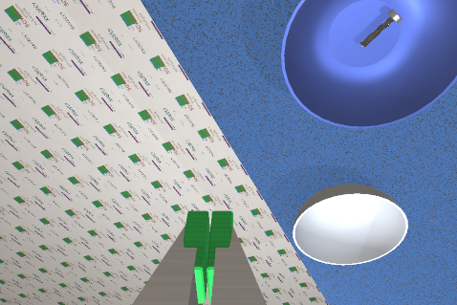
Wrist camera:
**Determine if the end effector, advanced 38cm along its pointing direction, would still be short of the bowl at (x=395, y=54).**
no

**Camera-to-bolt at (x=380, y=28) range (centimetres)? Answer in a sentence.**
The scene depth at the bolt at (x=380, y=28) is 36.6cm.

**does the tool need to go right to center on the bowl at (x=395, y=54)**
yes

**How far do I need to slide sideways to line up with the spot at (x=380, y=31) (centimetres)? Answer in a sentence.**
The side-to-side move that centers the gripper on the spot at (x=380, y=31) is 15.6cm right.

